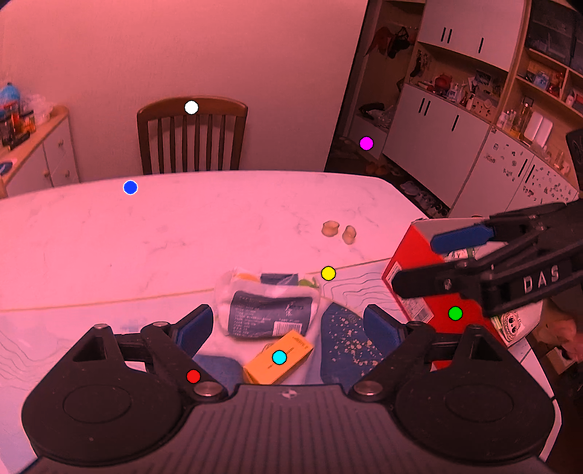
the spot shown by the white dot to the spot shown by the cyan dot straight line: 102 cm.
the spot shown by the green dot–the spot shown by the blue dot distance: 58 cm.
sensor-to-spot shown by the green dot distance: 27 cm.
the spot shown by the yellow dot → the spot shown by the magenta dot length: 280 cm.
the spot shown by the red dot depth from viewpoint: 6 cm.
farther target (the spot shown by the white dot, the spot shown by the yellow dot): The spot shown by the white dot.
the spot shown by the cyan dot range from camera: 25 cm.
